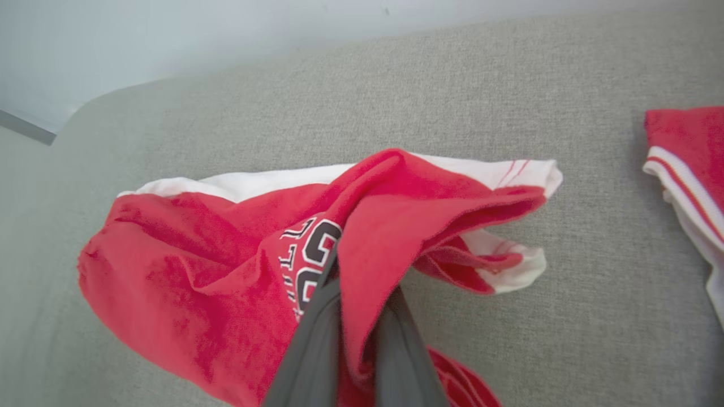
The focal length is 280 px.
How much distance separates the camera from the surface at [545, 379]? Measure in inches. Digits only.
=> 4.9
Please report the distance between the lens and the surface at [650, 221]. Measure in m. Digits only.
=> 0.127
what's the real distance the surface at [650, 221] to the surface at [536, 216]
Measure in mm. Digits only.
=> 50
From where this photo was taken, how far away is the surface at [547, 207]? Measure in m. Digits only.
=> 0.147
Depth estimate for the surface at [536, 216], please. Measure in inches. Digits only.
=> 5.8
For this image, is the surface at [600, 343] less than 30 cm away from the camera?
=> Yep.
